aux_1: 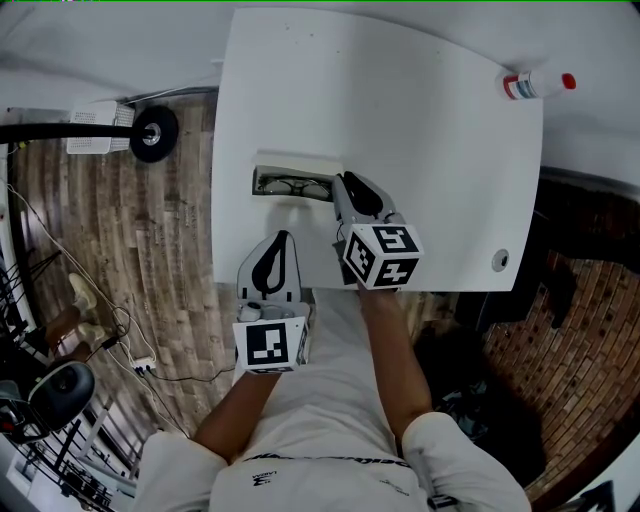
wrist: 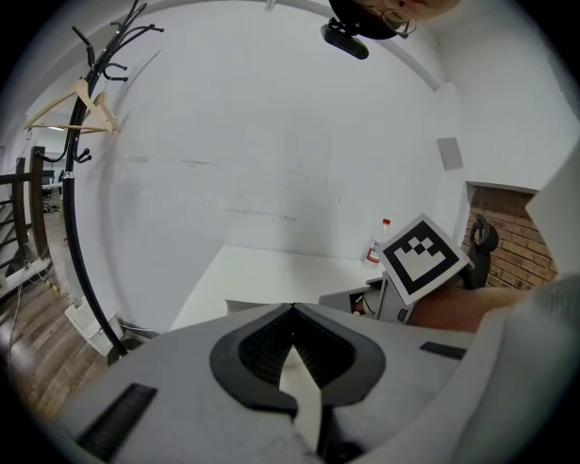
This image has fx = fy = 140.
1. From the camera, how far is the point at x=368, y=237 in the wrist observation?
Somewhere near 25.7 in.
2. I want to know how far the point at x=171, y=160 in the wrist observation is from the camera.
I'd estimate 16.6 in.
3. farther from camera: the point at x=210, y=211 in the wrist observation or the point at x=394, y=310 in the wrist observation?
The point at x=210, y=211 in the wrist observation, by depth.
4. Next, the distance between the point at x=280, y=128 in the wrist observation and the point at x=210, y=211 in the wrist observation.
It comes to 16.3 in.
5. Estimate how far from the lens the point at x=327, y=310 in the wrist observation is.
Depth: 3.7 in.
